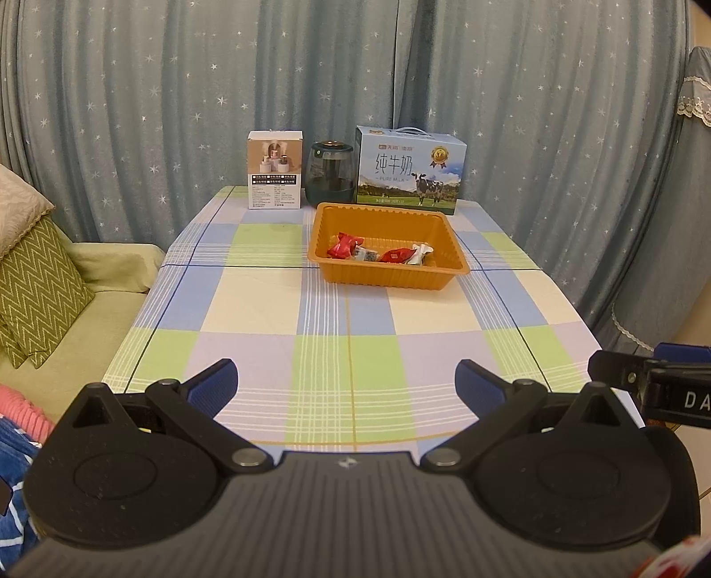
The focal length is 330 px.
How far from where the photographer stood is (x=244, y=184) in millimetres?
999

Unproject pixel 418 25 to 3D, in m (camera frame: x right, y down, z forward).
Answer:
(0.205, -0.729, 0.721)

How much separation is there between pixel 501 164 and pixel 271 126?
762 millimetres

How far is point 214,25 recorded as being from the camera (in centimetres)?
68.7

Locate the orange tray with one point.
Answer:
(387,275)

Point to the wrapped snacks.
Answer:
[398, 256]

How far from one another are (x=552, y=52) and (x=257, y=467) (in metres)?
1.262

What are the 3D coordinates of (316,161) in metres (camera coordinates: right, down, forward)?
(-0.074, -0.290, 0.767)

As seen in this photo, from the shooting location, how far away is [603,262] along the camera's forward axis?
1225 mm

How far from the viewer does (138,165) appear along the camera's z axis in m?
0.924

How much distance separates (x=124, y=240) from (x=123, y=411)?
51.70 inches

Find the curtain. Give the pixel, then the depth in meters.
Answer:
[178, 89], 0.798 meters

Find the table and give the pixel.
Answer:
(267, 307)

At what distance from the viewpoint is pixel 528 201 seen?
1085 millimetres

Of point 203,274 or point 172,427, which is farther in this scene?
point 203,274

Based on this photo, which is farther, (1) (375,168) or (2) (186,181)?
(2) (186,181)

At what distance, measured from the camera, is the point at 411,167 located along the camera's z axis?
2.599 feet

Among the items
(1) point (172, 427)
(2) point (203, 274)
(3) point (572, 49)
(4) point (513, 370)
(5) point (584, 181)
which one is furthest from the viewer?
(5) point (584, 181)

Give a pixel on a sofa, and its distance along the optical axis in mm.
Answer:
(89, 338), 784 mm

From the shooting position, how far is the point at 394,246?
0.697 meters

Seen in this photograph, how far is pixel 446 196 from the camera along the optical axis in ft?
2.761

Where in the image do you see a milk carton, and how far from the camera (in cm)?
(411, 175), 80.4 cm

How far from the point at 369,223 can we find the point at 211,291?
1.155 ft
